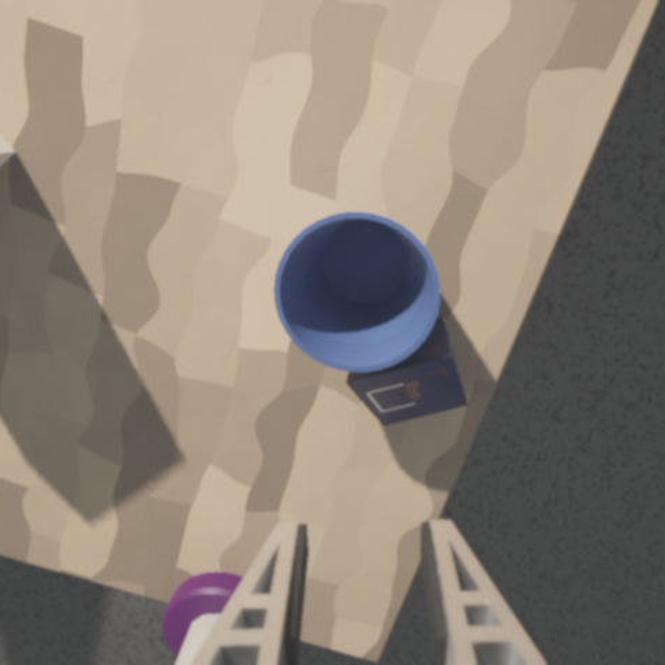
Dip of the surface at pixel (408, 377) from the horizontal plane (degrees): 46°
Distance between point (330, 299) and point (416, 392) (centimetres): 7.7 centimeters
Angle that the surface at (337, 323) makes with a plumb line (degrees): 10°
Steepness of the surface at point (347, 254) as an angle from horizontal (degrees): 0°
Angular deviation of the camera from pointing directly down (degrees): 21°
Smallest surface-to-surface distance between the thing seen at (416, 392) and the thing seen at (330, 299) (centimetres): 0.9 centimeters
